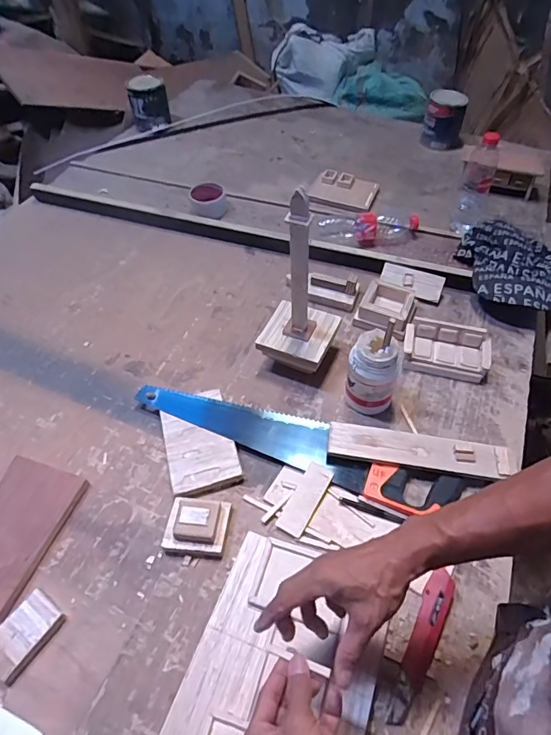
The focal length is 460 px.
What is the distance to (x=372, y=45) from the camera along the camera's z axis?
1.698 meters

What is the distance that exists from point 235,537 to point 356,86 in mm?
1529

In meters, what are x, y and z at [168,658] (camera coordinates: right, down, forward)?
(-0.125, 0.341, 0.576)

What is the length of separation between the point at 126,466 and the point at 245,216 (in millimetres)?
627

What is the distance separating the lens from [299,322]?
771 millimetres

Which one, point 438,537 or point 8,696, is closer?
point 438,537

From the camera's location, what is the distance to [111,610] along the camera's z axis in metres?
0.607

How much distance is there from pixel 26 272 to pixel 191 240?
1.153 ft

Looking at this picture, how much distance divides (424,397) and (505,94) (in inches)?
44.15

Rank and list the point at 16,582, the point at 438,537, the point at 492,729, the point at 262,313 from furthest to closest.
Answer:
1. the point at 262,313
2. the point at 16,582
3. the point at 438,537
4. the point at 492,729

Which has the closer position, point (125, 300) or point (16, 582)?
point (16, 582)

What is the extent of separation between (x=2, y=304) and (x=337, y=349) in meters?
0.663

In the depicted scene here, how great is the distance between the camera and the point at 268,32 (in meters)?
2.230

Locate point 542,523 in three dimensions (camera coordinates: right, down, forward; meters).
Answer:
(0.220, 0.127, 0.378)

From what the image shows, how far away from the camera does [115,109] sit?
167.1 cm

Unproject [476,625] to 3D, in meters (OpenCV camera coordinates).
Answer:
(0.247, 0.315, 0.575)

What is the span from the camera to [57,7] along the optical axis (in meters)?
1.900

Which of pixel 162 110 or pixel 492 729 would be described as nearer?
pixel 492 729

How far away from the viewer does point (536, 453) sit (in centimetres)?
137.6

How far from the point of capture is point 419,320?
807mm

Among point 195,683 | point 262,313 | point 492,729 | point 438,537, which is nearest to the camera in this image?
point 492,729

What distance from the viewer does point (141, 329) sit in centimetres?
88.8

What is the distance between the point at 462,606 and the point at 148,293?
2.496 feet
